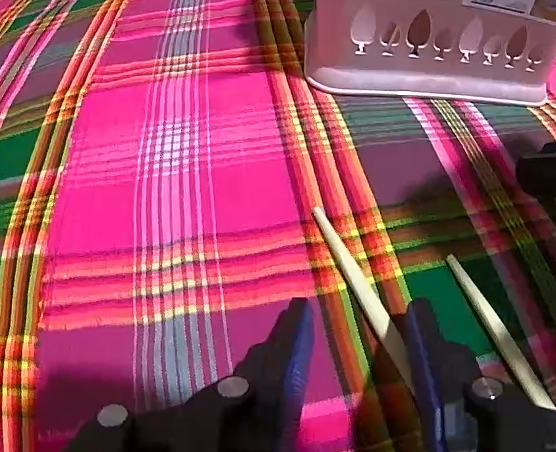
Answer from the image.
Input: What's the length of the vector from the pink utensil basket at (443,4) to the plaid tablecloth at (133,162)? Answer in a sentence.
Output: The segment joining the pink utensil basket at (443,4) and the plaid tablecloth at (133,162) has a length of 0.158 m.
Input: I'd like the distance from the camera to the plaid tablecloth at (133,162). Answer in a sentence.
Output: The z-distance from the camera to the plaid tablecloth at (133,162) is 0.172 m.
Input: What is the depth separation between the point at (506,246) and the point at (73,113), the farther of the two? Answer in a sentence.
Output: From the viewpoint, the point at (73,113) is farther than the point at (506,246) by approximately 0.057 m.
Input: The point at (246,15) and the point at (455,313): which is further from the camera? Answer in a sentence.
Output: When the point at (246,15) and the point at (455,313) are compared by camera distance, the farther is the point at (246,15).
Input: Which lies at the greater depth: the point at (506,121) or the point at (8,244)? Answer in a sentence.
Output: Comparing the point at (8,244) and the point at (506,121), the more distant object is the point at (506,121).
Input: What's the depth to the pink utensil basket at (443,4)? Answer in a sentence.
Output: The pink utensil basket at (443,4) is at a depth of 0.155 m.
Input: Distance of the point at (429,31) from the lens? Answer in a sentence.
Output: The camera sees the point at (429,31) at a depth of 0.168 m.
